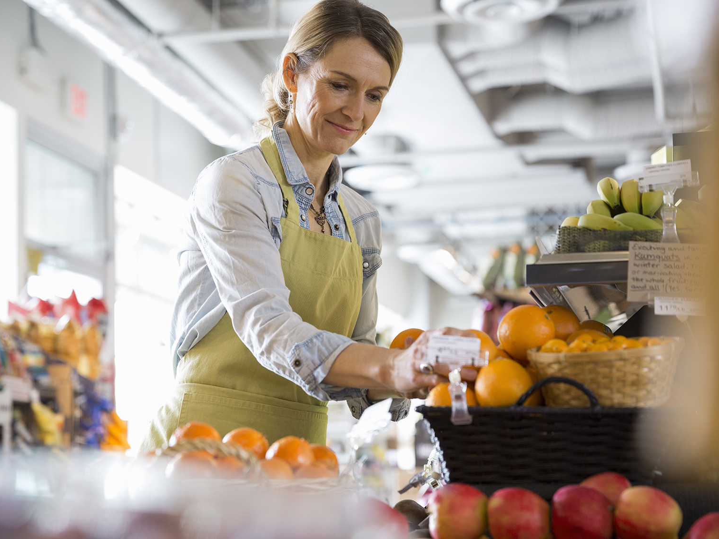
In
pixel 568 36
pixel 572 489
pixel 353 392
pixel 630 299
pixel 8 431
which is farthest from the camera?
pixel 568 36

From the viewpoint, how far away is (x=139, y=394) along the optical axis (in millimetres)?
7602

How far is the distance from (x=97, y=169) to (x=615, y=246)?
5.41 m

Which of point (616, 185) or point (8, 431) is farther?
point (8, 431)

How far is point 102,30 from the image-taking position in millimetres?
4632

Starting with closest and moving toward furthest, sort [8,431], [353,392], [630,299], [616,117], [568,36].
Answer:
[630,299] → [353,392] → [8,431] → [568,36] → [616,117]

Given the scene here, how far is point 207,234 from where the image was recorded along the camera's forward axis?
1650 mm

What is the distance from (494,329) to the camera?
547 cm

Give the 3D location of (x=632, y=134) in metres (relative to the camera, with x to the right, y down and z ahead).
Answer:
(2.51, -1.24, 7.69)

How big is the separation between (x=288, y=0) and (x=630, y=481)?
511 centimetres

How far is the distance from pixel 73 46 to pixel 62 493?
5.80m

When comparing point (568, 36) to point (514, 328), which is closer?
point (514, 328)

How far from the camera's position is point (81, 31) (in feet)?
15.0

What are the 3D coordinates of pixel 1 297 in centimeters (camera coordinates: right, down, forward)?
(-224, 18, 517)

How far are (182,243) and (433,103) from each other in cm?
545

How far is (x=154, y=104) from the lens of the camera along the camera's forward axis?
7.16 meters

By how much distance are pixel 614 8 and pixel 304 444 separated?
566cm

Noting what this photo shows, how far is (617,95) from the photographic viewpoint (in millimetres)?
7881

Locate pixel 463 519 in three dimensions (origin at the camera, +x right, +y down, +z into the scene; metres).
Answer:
(0.14, 0.33, 1.10)

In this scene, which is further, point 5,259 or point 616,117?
point 616,117

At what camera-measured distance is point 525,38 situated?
20.5 ft

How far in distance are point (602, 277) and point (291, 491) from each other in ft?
2.21

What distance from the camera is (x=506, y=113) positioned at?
7.69 m
